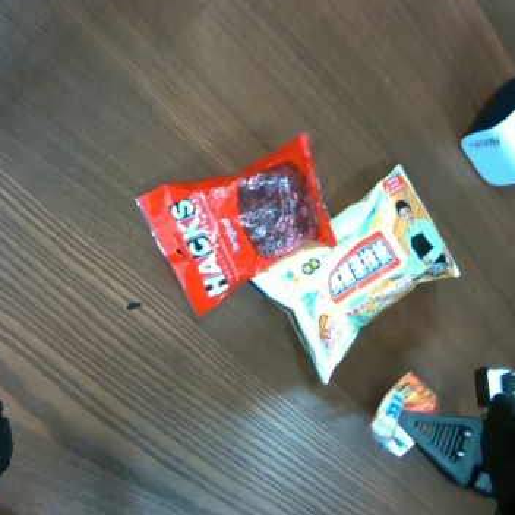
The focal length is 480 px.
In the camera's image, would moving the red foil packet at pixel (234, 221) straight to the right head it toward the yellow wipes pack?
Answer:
Yes.
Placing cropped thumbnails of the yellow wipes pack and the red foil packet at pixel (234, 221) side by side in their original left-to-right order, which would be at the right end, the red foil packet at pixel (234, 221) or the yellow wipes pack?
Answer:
The yellow wipes pack.
